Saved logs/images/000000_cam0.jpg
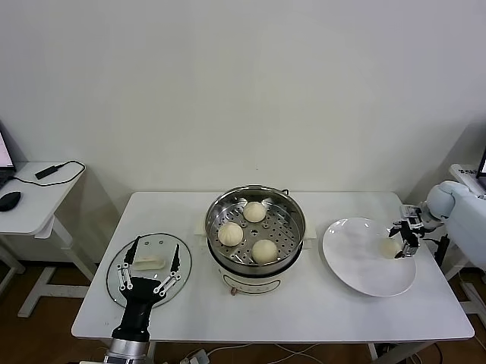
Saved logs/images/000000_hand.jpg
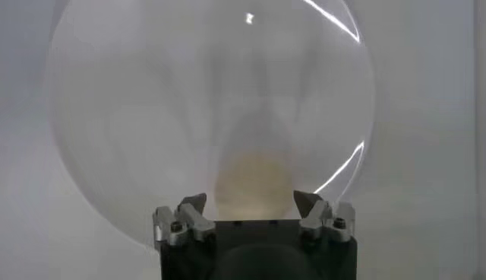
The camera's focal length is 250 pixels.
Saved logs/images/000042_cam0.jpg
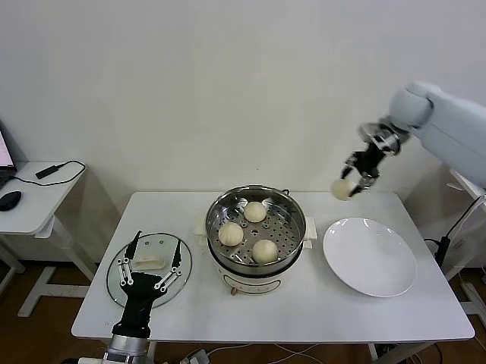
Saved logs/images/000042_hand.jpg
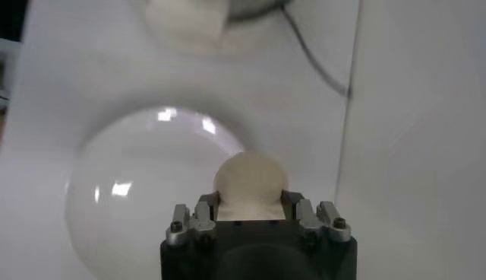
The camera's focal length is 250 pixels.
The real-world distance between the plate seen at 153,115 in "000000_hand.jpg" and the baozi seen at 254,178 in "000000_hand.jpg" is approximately 124 millimetres.
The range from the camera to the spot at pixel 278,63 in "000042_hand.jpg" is 494 millimetres.
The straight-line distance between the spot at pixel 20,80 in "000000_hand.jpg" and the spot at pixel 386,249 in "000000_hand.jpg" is 438 millimetres.
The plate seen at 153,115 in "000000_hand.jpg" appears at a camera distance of 251 millimetres.
